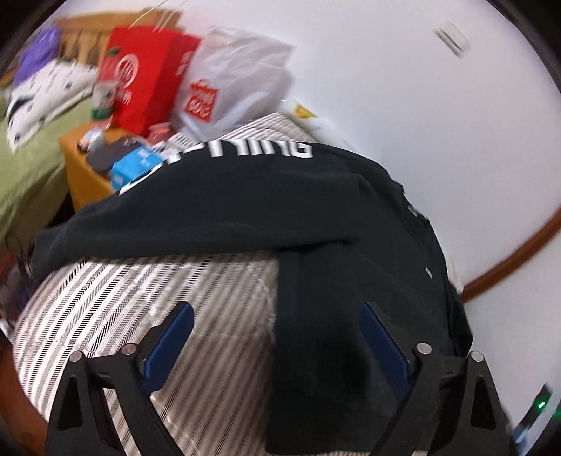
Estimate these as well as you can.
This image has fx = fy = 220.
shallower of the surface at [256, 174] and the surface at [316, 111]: The surface at [256, 174]
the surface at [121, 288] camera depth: 11.1 cm
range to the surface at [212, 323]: 13.6 cm
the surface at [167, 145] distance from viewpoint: 40.7 cm
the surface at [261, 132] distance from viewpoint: 33.3 cm
